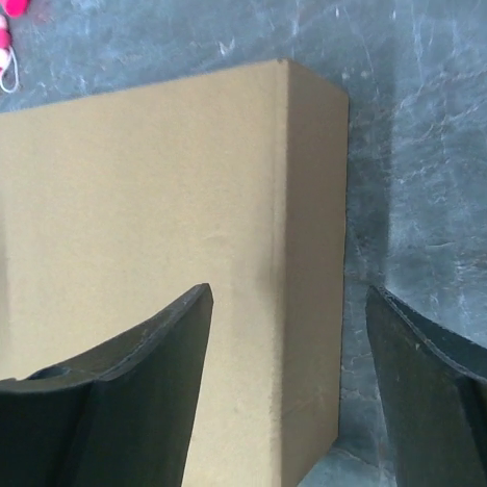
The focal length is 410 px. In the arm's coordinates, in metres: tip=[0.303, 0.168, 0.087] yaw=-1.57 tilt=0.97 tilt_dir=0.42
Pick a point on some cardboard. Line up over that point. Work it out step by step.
Cardboard: at (125, 198)
Going straight down, the gripper lands at: (359, 277)
Error right in the picture ≈ -0.099 m
Error up in the picture ≈ 0.041 m
Picture right, in the arm's axes = (cos(yaw), sin(yaw)) = (cos(-1.57), sin(-1.57)) = (0.001, -1.000)
Picture up, in the arm's axes = (-sin(yaw), cos(yaw)) = (1.000, 0.001)
Move = error right × picture right + error up × picture up = -0.099 × (0.001, -1.000) + 0.041 × (1.000, 0.001) = (0.041, 0.099) m
New position = tip + move = (0.303, 0.168) + (0.041, 0.099) = (0.344, 0.267) m
Distance to move = √(0.041² + 0.099²) = 0.107 m
Lined up before the move (within 0.02 m)? 0.107 ≥ 0.02, so no
